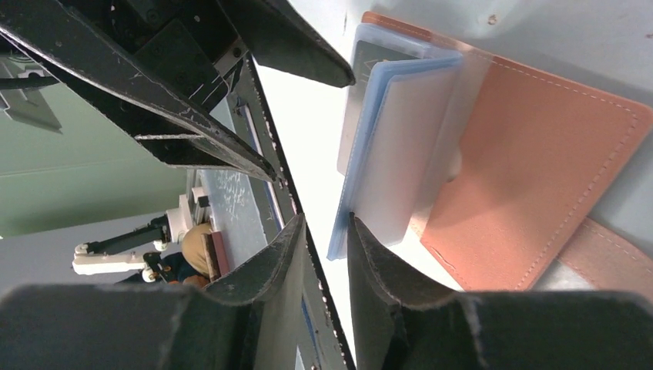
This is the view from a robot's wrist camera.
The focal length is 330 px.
[request] How far away from the viewer does the spot at (119, 70) sit? Tell me briefly.
[reply] About 0.130 m from the camera.
[request] Looking at this photo, what's the depth of the spot at (614, 95)? Tell me briefly.
[reply] 0.108 m from the camera.
[request] Along the viewing direction, how far away is the spot at (89, 146)? Tell me briefly.
[reply] Roughly 1.503 m.
[request] Given 0.1 m, is the spot at (235, 273) nearer the camera than that? Answer yes or no.
[reply] Yes.
